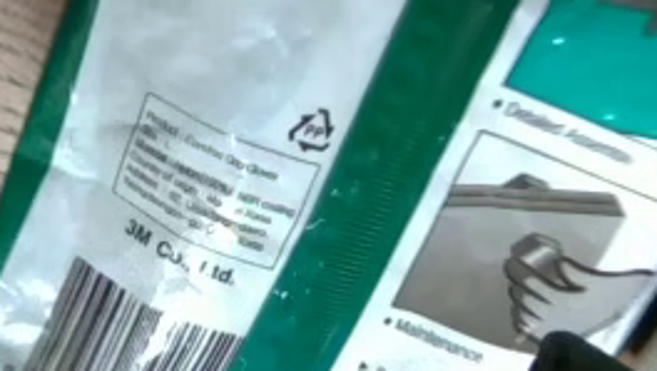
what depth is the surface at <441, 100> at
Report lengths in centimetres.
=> About 14.8 cm
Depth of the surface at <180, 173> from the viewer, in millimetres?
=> About 146 mm
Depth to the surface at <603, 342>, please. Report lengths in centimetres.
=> About 18.3 cm
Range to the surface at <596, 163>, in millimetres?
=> About 161 mm
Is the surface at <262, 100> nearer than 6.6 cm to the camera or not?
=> No
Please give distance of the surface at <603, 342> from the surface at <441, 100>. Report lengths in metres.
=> About 0.068 m
